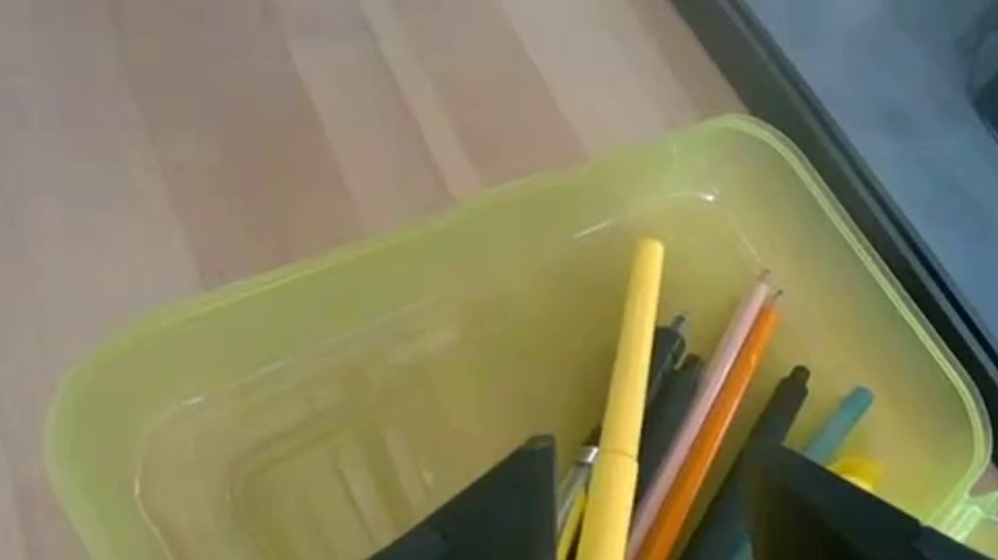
Prompt: How far from the camera would you say the box @ (x=344, y=412) is? No need to be exact. Say it as you would aloud.
Response: One hundred seventy-two millimetres

Prompt: Must the jaws be moved left so they line up with the box @ (x=344, y=412)?
Response: Yes

